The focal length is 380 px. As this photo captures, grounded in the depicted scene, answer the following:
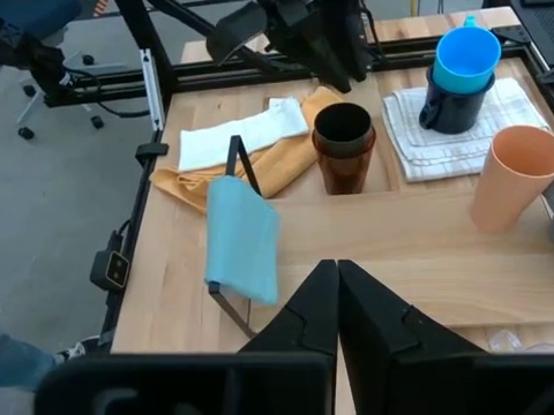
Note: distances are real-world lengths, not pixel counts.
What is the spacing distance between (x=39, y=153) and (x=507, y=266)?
2.30 meters

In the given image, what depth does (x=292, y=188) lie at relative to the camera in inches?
24.59

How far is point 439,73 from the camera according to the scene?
54.4 centimetres

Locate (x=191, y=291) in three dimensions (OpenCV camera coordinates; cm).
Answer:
(-12.4, 12.2, 55.2)

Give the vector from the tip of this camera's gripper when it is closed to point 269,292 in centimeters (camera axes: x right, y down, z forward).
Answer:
(-2.6, 7.1, 29.1)

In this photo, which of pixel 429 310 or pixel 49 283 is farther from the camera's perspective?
pixel 49 283

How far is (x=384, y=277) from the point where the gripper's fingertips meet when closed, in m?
0.39

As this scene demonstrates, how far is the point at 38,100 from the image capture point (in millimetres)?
2340

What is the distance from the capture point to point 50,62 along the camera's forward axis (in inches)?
30.21

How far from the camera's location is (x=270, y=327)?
0.07 metres

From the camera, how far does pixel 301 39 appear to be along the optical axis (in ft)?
0.99

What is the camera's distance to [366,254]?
0.49m

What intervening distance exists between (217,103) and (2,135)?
206.3 cm

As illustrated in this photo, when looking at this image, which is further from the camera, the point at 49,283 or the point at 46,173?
the point at 46,173

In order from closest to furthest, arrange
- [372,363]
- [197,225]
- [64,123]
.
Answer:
[372,363] → [197,225] → [64,123]

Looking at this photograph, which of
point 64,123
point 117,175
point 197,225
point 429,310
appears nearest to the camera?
point 429,310

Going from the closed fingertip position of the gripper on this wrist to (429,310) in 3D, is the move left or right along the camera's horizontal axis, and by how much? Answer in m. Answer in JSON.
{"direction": "right", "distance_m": 0.168}

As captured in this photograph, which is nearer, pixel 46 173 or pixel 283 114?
pixel 283 114

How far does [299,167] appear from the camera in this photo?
2.069 ft

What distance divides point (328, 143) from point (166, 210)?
0.30 m

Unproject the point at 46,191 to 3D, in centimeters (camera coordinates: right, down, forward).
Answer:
(-113.5, -7.7, 192.4)

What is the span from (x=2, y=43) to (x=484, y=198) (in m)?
0.83

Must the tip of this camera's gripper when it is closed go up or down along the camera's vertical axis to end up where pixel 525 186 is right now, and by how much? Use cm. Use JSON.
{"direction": "up", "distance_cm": 4.2}

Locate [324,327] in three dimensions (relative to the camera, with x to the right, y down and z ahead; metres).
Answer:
(0.008, 0.021, 0.065)

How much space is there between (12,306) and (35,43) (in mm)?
1278

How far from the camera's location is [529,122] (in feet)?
1.98

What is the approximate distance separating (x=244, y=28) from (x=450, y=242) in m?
0.38
